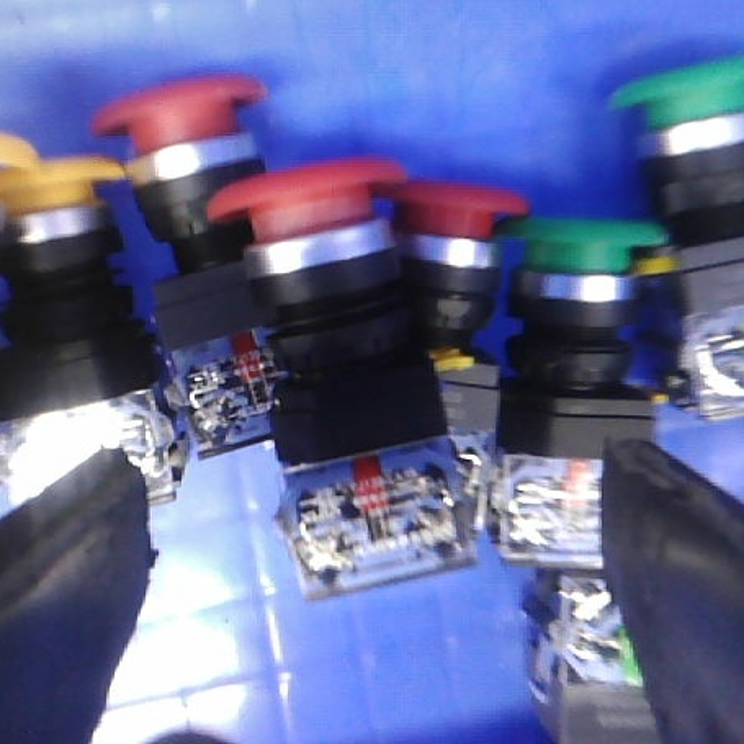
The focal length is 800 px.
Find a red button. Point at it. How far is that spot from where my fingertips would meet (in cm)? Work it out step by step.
Where the fingertips would meet: pixel (366, 547), depth: about 11.6 cm
Red button: pixel (192, 110), depth: about 14.9 cm
Ahead = object depth - fingertip depth = 14.9 - 11.6 = 3.3 cm
Right of the fingertips: about -3.2 cm
Down from the fingertips: about -7.1 cm
Straight-line distance = sqrt(ahead^2 + right^2 + down^2) = sqrt(3.3^2 + (-3.2)^2 + (-7.1)^2) = 8.5 cm
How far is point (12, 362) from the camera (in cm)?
15.3
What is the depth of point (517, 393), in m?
0.17
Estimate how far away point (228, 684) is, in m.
0.20
